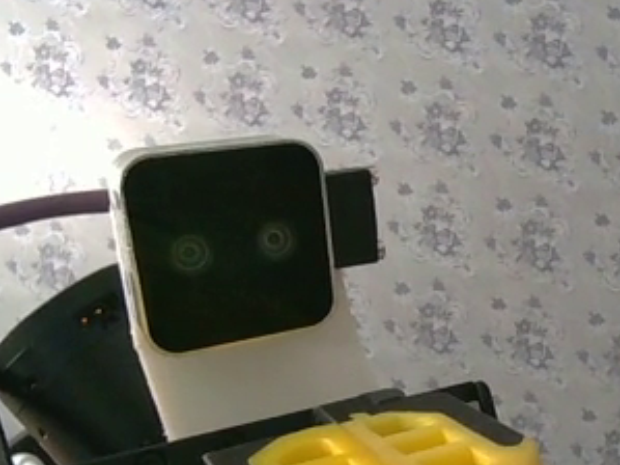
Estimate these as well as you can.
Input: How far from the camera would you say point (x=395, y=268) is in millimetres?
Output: About 716 mm
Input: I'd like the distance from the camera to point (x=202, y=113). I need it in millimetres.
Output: About 748 mm
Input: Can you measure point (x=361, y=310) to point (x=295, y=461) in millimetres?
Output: About 579 mm
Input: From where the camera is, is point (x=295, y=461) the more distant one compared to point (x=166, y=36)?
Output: No
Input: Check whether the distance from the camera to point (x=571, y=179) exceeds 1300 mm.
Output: No
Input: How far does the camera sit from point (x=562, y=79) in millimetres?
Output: About 685 mm
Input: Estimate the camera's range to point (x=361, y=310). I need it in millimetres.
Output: About 724 mm
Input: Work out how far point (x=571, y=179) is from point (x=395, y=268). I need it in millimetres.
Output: About 173 mm
